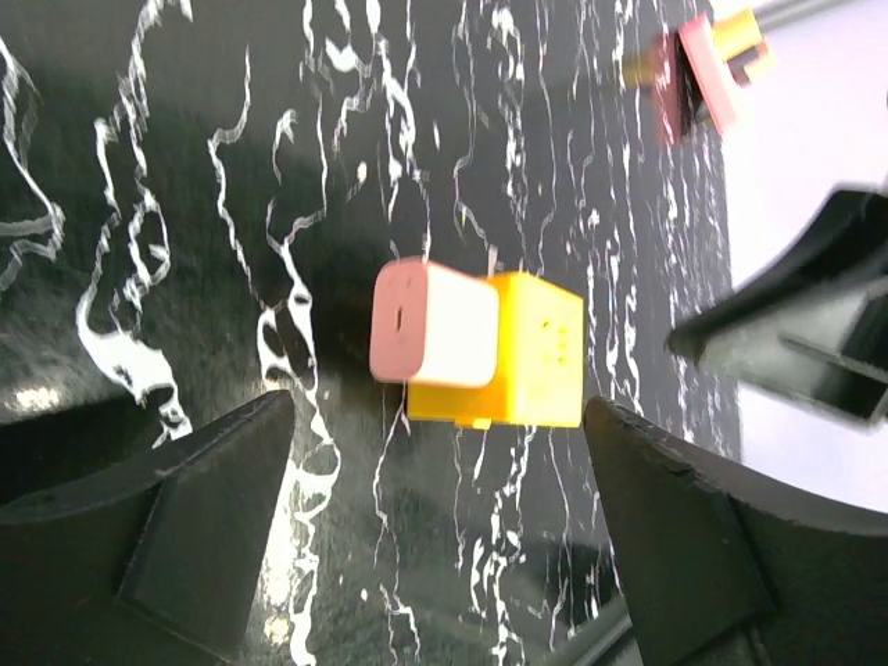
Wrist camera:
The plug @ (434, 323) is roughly 5 centimetres across.
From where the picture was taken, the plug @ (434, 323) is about 18 centimetres away.
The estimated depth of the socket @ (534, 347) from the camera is 22 centimetres.
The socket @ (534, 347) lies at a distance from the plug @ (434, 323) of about 5 centimetres.
